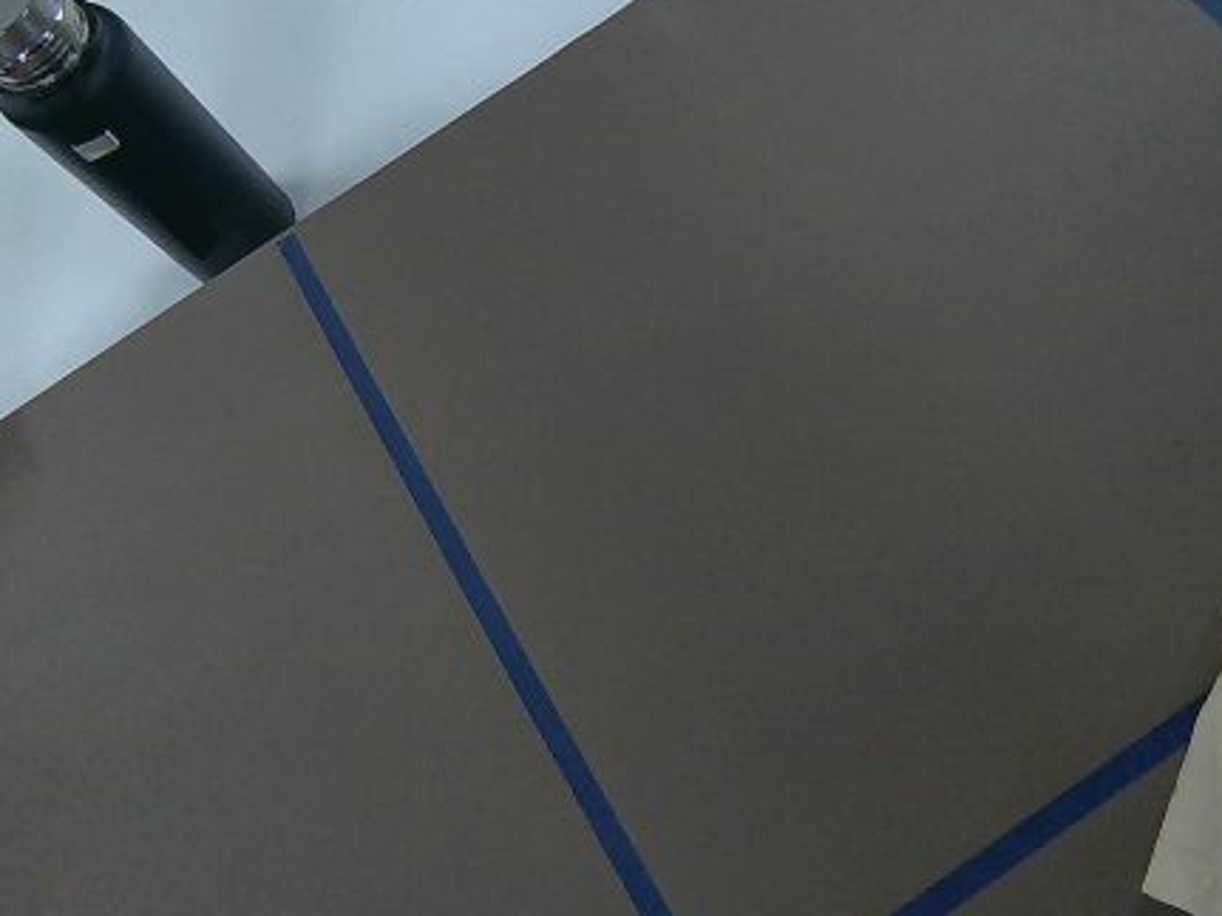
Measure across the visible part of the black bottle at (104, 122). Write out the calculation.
True span ≈ 6.6 cm
Edges: (62, 165), (161, 67)
Apparent span = √((161 - 62)² + (165 - 67)²) = 139 px
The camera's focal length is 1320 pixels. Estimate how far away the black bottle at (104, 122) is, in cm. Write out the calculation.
Distance from the camera = focal length · true span / apparent span = 1320 · 6.6 / 139 = 62.7 cm
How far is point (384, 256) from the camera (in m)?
0.62
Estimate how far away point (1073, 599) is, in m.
0.48
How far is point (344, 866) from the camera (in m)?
0.51
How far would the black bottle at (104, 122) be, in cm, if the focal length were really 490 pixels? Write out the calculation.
Distance from the camera = focal length · true span / apparent span = 490 · 6.6 / 139 = 23.3 cm
